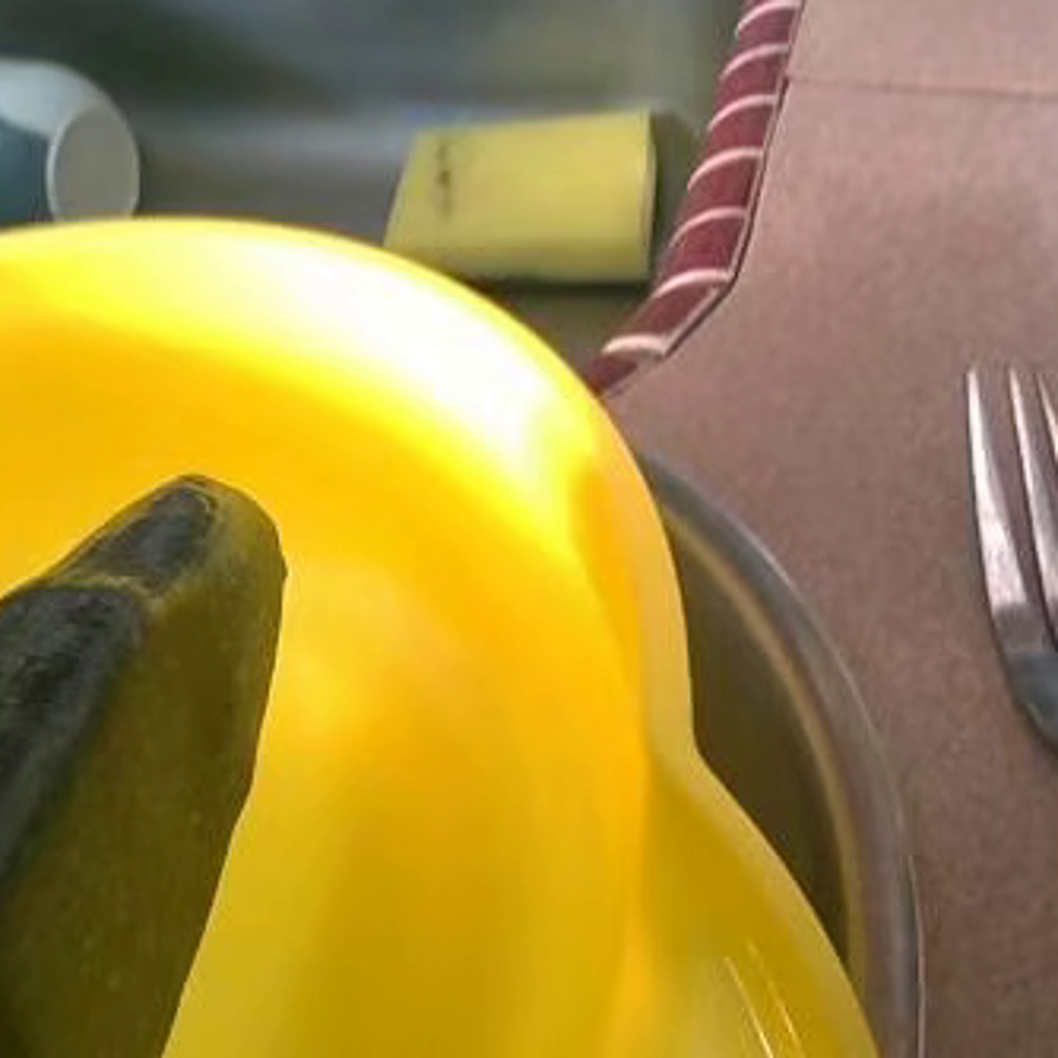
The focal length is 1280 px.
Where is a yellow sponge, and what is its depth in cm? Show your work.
Position in the image: (546, 201)
Edge pixels: (397, 197), (650, 197)
Apparent span = 650 − 397 = 253 px
Real span ≈ 9.5 cm
Depth = focal length × real span ÷ apparent span = 1280 × 9.5 ÷ 253 = 48.1 cm
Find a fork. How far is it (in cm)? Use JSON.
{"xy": [1046, 612], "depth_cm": 16.3}
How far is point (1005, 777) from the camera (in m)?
0.148
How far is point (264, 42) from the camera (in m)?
0.500
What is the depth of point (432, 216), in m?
0.465
